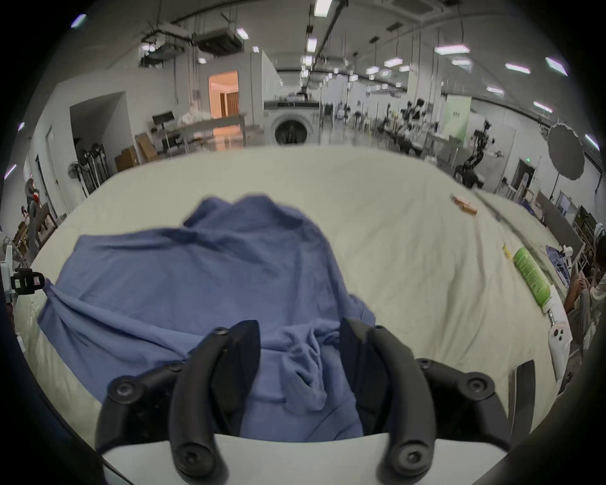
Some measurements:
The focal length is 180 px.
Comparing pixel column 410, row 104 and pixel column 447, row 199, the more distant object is pixel column 410, row 104.
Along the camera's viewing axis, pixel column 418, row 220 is 32 cm out.
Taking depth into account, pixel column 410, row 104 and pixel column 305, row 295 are 636 cm apart.
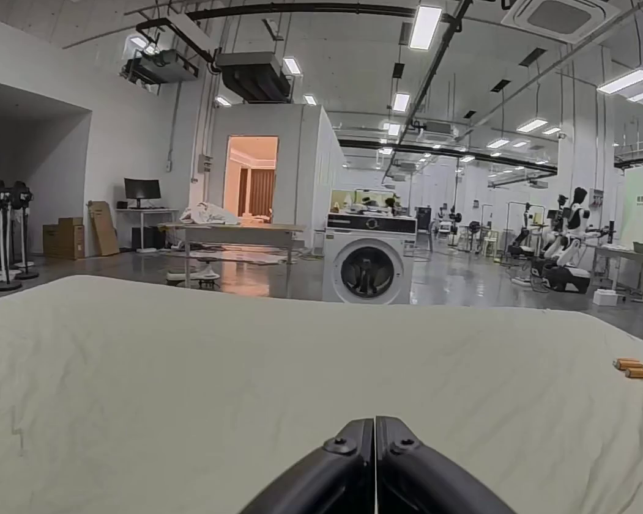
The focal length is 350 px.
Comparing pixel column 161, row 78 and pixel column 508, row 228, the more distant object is pixel column 508, row 228.
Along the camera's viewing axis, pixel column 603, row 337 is 75 cm out.
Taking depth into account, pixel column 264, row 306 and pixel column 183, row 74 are 672 cm apart.
